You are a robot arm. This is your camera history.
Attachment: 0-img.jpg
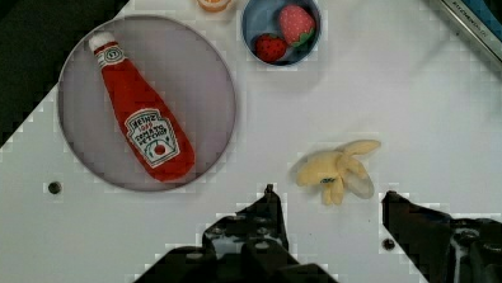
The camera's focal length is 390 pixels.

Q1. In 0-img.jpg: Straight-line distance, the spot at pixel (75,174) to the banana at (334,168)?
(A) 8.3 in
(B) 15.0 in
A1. (B) 15.0 in

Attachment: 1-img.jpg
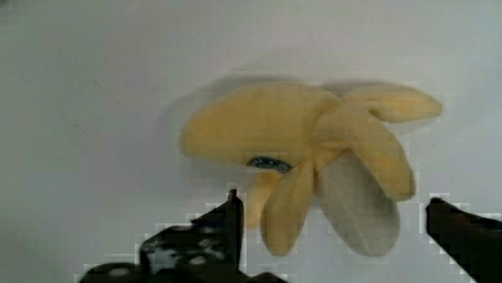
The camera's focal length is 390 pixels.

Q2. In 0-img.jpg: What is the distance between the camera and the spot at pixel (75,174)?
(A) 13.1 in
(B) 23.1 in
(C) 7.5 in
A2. (B) 23.1 in

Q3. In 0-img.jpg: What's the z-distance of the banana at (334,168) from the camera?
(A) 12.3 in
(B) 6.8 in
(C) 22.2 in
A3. (C) 22.2 in

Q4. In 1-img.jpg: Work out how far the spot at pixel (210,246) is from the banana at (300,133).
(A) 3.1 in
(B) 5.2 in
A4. (A) 3.1 in

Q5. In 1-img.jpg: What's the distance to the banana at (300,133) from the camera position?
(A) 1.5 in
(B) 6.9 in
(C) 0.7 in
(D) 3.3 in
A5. (B) 6.9 in

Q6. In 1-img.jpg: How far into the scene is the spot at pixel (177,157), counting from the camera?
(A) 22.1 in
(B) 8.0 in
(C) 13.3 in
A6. (B) 8.0 in

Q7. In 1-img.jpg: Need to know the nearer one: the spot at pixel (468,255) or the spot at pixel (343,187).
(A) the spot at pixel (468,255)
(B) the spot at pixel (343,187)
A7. (A) the spot at pixel (468,255)

